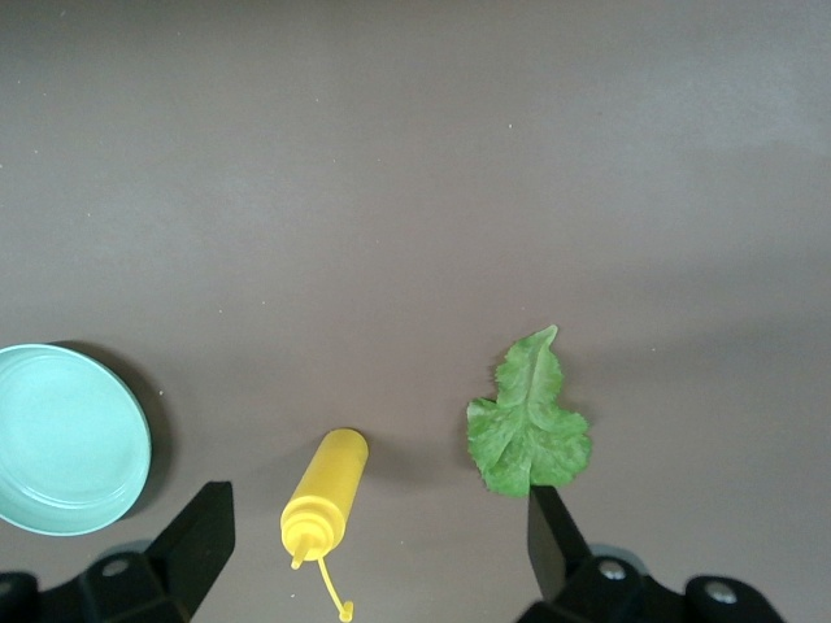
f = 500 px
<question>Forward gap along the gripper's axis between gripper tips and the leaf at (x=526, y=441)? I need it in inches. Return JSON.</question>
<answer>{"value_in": 12.0}</answer>
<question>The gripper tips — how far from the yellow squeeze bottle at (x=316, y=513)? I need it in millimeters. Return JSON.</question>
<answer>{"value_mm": 217}</answer>
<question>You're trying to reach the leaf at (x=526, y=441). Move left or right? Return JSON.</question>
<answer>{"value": "right"}</answer>
